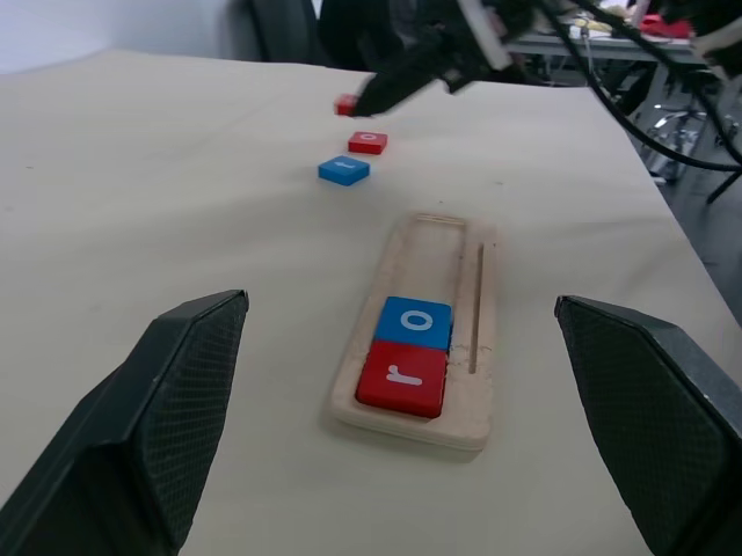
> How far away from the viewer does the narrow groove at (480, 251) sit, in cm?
28.9 centimeters
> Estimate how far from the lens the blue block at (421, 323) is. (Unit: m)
0.211 meters
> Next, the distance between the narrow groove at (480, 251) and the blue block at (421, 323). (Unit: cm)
9.8 centimeters
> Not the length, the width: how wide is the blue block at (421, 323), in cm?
3.2 centimeters
